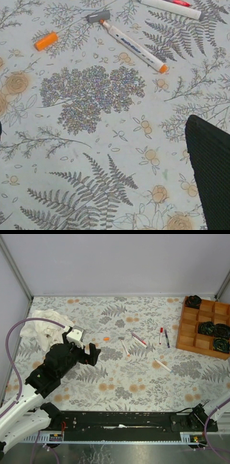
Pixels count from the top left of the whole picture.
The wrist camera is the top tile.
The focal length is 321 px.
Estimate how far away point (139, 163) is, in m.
0.367
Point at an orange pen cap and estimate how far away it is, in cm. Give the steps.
Pixel: (46, 40)
Opposite edges: (35, 48), (57, 34)
Span in the image = sqrt((57 - 35)**2 + (48 - 34)**2) = 26 px
Physical span ~ 3.3 cm
Distance from the camera = focal length * physical span / span in the image = 321 * 3.3 / 26 = 40.7 cm
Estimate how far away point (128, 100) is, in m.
0.398
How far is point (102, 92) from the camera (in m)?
0.400
